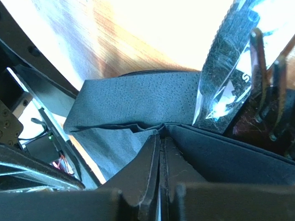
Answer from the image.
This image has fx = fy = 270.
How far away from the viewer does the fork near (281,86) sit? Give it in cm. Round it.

Close to 7 centimeters.

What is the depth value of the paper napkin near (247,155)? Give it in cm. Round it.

Around 9 centimeters.

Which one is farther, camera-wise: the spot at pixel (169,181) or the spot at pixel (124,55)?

It's the spot at pixel (124,55).

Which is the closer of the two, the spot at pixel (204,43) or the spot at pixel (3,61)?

The spot at pixel (204,43).

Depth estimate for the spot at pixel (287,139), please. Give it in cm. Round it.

About 8 centimeters.

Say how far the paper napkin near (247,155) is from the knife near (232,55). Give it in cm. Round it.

Around 4 centimeters, point to point.

